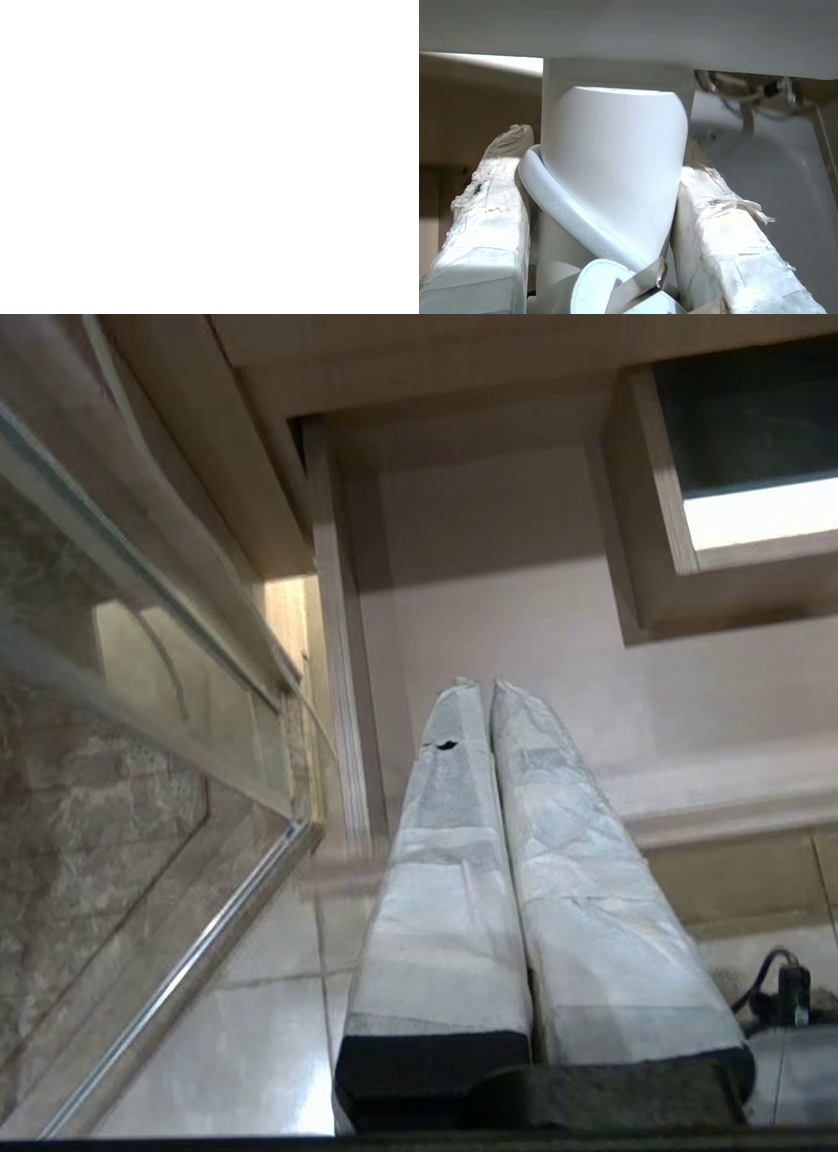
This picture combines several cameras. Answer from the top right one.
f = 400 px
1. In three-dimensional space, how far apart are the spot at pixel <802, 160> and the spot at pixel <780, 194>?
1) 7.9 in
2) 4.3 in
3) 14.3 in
2
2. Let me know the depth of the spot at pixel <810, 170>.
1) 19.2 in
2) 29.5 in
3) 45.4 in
3
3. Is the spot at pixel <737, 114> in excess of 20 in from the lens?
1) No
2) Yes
2
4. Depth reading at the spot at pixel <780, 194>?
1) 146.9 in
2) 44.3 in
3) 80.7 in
2
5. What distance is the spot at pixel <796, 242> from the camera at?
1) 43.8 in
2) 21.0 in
1
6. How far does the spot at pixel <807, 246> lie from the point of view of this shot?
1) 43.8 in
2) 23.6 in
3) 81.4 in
1
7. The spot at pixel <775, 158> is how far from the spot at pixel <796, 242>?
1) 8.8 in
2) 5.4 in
1
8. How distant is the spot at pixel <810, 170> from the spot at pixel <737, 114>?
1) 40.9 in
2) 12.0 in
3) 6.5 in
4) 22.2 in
2
